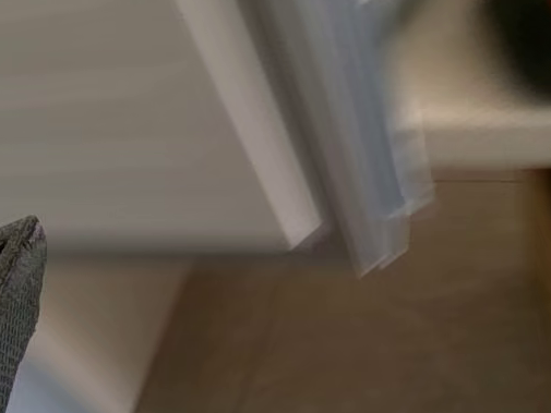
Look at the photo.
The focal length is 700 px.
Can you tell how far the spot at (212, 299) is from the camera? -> The camera is 152.3 cm from the spot at (212, 299).
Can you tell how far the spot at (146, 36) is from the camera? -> The camera is 37.7 cm from the spot at (146, 36).
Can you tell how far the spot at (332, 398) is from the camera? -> The camera is 128.2 cm from the spot at (332, 398).
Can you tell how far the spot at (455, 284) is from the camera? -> The camera is 136.4 cm from the spot at (455, 284).
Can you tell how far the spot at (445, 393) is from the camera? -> The camera is 122.1 cm from the spot at (445, 393).
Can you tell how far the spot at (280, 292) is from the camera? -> The camera is 147.5 cm from the spot at (280, 292).
